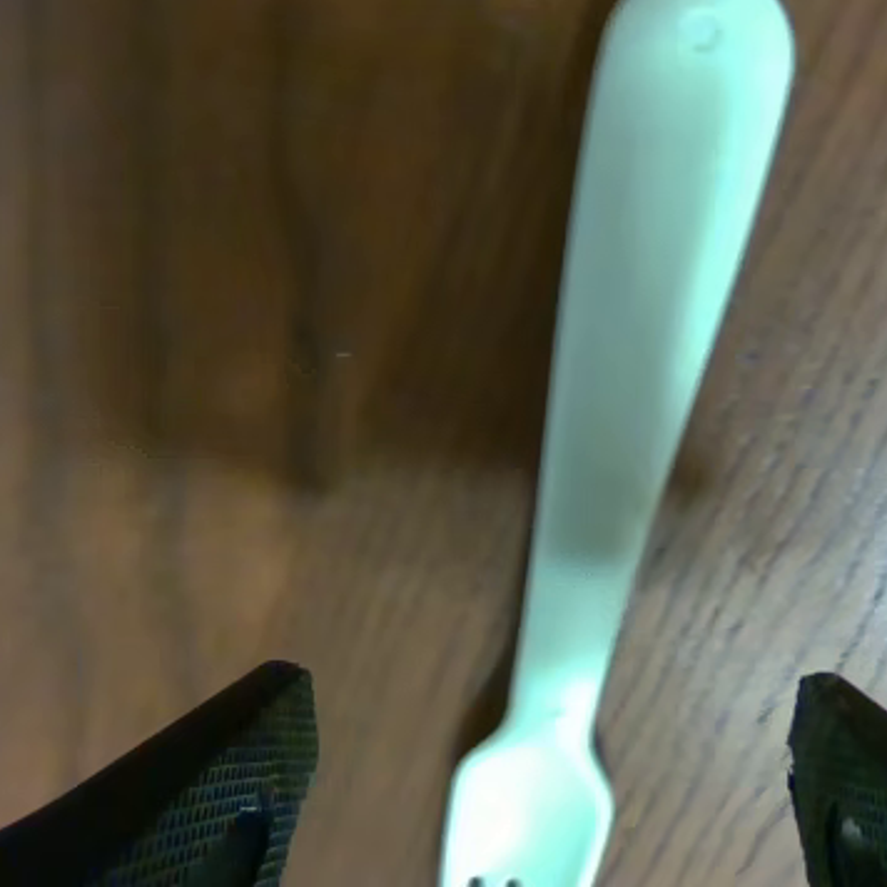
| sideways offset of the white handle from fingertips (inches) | right 0.7 |
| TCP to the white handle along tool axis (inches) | 1.2 |
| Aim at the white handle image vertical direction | up |
